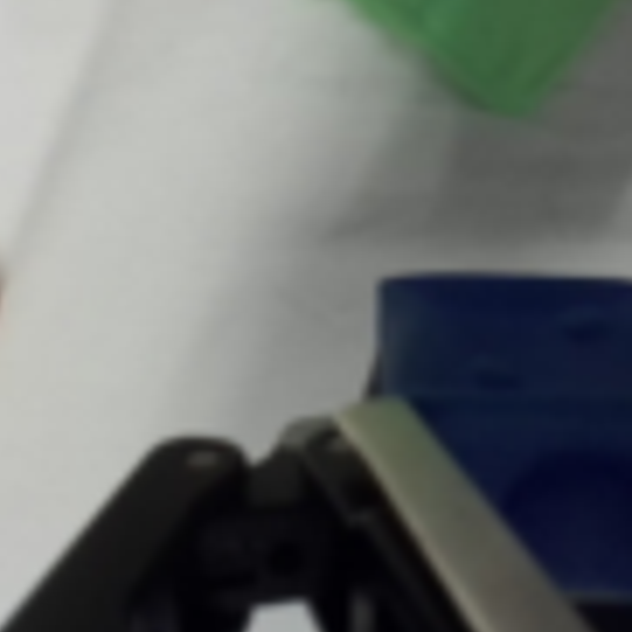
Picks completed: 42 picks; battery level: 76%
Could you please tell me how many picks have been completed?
42 picks
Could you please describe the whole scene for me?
A black mechanical gripper with a pale strip reaches in from the bottom of a blurry photo, next to a dark blue object on the right. Part of a green object shows at the top, and the background is a whitish surface with soft grey shadows.
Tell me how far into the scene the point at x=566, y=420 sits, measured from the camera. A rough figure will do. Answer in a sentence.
Along the camera's viewing axis, the point at x=566, y=420 is 0.12 m out.
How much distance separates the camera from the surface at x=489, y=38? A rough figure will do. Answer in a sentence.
From the viewpoint of this photo, the surface at x=489, y=38 is 0.24 m away.
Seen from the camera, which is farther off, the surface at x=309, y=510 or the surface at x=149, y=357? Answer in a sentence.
Of the surface at x=309, y=510 and the surface at x=149, y=357, the one with the larger depth is the surface at x=149, y=357.
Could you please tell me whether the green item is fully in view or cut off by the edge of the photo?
The green item is cut off by the top edge of the photo.
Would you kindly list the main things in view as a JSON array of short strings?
["green object", "dark blue object", "black gripper with a pale strip", "whitish surface"]
